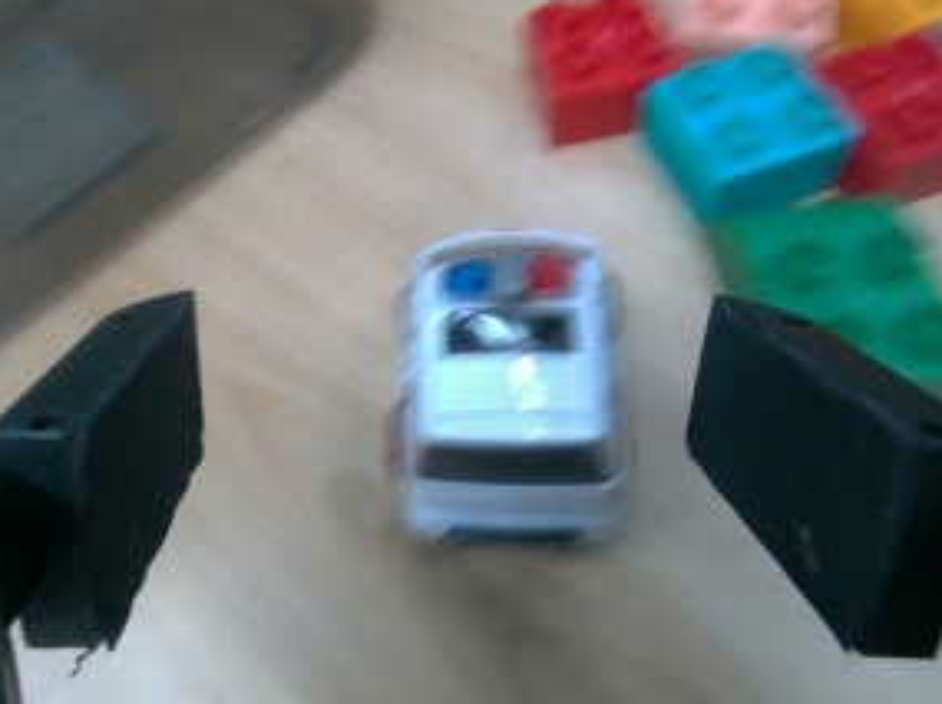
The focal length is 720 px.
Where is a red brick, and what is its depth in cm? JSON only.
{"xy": [603, 61], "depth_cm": 16.7}
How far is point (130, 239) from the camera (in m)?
0.188
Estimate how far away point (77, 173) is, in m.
0.175
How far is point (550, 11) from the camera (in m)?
0.178
